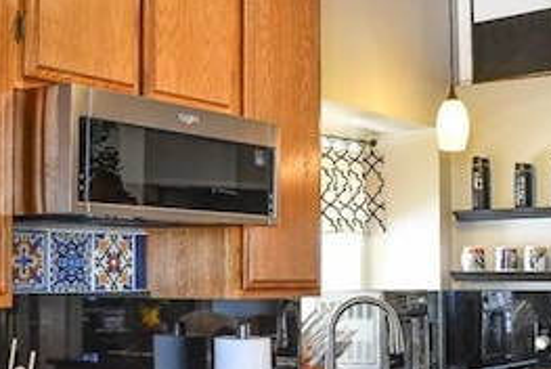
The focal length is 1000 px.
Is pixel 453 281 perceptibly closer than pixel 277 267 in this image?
No

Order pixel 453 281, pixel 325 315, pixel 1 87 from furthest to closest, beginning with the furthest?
1. pixel 453 281
2. pixel 325 315
3. pixel 1 87

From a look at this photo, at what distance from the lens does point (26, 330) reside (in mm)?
2412

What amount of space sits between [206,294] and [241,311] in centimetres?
36

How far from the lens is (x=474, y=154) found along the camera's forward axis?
447 cm

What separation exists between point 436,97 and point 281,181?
1.69 meters

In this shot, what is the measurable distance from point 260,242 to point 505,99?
1.96 metres

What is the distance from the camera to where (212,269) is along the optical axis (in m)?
2.81

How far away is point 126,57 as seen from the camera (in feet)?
7.97

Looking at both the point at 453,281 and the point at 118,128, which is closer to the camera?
the point at 118,128

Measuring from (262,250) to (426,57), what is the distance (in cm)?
182

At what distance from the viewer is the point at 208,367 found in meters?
2.93

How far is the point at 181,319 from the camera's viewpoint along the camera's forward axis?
2895 millimetres

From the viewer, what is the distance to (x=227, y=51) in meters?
2.76

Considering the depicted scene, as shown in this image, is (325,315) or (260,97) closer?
(260,97)

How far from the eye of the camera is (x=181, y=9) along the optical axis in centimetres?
262

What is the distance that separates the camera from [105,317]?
8.67 ft

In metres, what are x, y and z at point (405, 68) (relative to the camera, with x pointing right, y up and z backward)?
(0.53, 0.47, -4.22)

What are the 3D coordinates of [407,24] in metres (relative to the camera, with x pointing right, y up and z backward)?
(0.54, 0.66, -4.27)

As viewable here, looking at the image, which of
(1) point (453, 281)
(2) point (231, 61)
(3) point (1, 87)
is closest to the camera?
(3) point (1, 87)

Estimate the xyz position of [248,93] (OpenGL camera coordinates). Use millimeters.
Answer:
(-78, 252, -2828)

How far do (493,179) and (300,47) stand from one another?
166cm

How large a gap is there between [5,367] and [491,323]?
2642 millimetres
